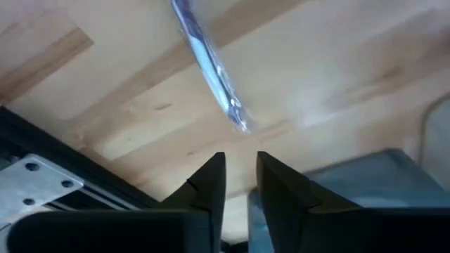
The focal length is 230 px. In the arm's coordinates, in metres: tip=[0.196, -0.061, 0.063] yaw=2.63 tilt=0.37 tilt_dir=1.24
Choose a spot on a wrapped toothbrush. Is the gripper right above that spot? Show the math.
Wrapped toothbrush: pixel (207, 64)
Spot straight below the gripper: (231, 81)
Gap right in the image ≈ -0.016 m
Gap up in the image ≈ 0.017 m
Image right, in the arm's axes = (cos(yaw), sin(yaw)) = (cos(2.63), sin(2.63)) = (-0.872, 0.490)
Image up, in the arm's axes = (-sin(yaw), cos(yaw)) = (-0.490, -0.872)
Move = gap right × image right + gap up × image up = -0.016 × (-0.872, 0.490) + 0.017 × (-0.490, -0.872) = (0.006, -0.023) m
Target = tip + move = (0.196, -0.061) + (0.006, -0.023) = (0.202, -0.084) m
Distance to move = √(0.006² + (-0.023)²) = 0.024 m
Lined up (within 0.02 m)? 0.024 ≥ 0.02, so no
